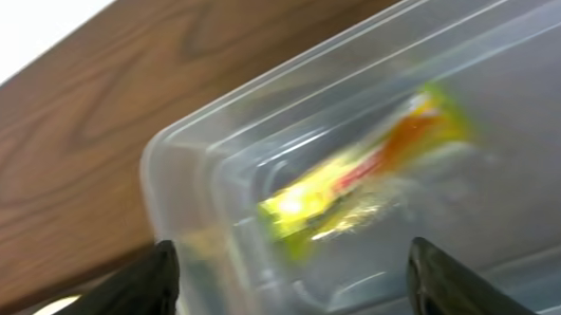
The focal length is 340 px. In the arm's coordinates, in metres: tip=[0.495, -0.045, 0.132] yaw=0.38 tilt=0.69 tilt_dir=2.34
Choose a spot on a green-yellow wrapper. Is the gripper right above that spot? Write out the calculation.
Green-yellow wrapper: pixel (362, 171)
Spot straight below the gripper: (346, 240)
Gap right in the image ≈ 0.011 m
Gap up in the image ≈ 0.040 m
Image right, in the arm's axes = (cos(yaw), sin(yaw)) = (cos(0.38), sin(0.38)) = (0.929, 0.371)
Image up, in the arm's axes = (-sin(yaw), cos(yaw)) = (-0.371, 0.929)
Move = gap right × image right + gap up × image up = 0.011 × (0.929, 0.371) + 0.040 × (-0.371, 0.929) = (-0.005, 0.041) m
Goal = tip + move = (0.495, -0.045) + (-0.005, 0.041) = (0.490, -0.004) m
Length of the move = √((-0.005)² + 0.041²) = 0.041 m
Lined up (within 0.02 m)? 0.041 ≥ 0.02, so no
